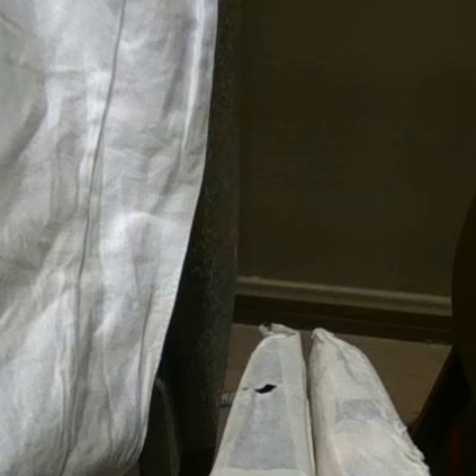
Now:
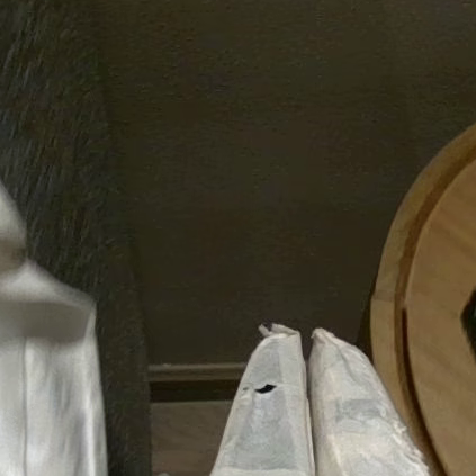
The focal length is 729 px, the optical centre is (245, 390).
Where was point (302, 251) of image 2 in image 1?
[421, 142]
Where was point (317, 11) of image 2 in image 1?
out of view
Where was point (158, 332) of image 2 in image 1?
[251, 234]
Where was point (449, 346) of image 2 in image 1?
out of view
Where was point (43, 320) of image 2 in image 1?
out of view
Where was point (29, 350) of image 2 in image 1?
out of view
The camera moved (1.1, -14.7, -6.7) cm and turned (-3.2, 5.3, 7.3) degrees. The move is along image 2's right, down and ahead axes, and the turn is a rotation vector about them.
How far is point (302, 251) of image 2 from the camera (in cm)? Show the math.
Match in image 1: (421, 142)
Lens distortion: small
Without the rotation = (421, 142) rotated by (3.2, -5.3, -7.3) degrees = (319, 84)
Shift in y = 84 - 251 = -167 px
Pixels from centre = 84 - 390 = -306 px
Depth = (focal length · move down - pixels from centre · move ahead) / shift = (729 · (-14.7) - (-306) · (-6.7)) / (-167) = (-10716.3 - 2050.2) / (-167) = -12766.5 / (-167) = 76.4 cm
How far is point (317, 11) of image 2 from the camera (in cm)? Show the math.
Match in image 1: out of view, so can't triangulate
Depth ≈ 50.5 cm
